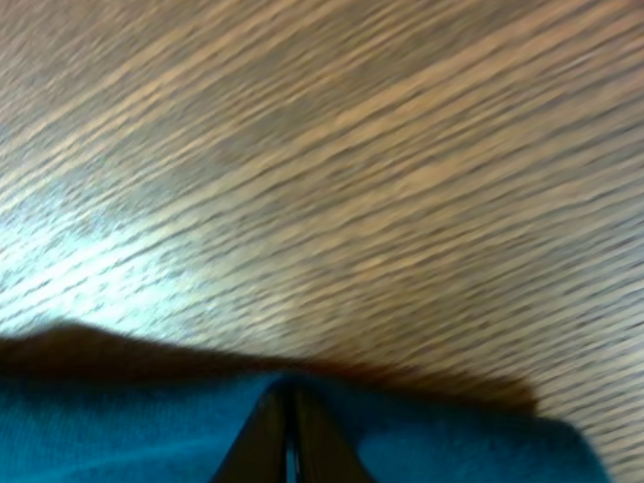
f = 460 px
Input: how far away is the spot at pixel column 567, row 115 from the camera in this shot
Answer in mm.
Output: It's roughly 79 mm from the lens.
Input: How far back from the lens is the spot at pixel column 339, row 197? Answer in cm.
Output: Its depth is about 8.8 cm.
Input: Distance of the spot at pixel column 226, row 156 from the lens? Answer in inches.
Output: The spot at pixel column 226, row 156 sits about 3.5 in away.
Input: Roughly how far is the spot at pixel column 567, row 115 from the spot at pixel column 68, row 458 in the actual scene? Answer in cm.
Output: Roughly 12.6 cm in a straight line.
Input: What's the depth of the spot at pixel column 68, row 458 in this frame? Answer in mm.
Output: About 104 mm from the camera.
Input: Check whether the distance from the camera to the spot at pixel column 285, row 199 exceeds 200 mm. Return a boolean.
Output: false
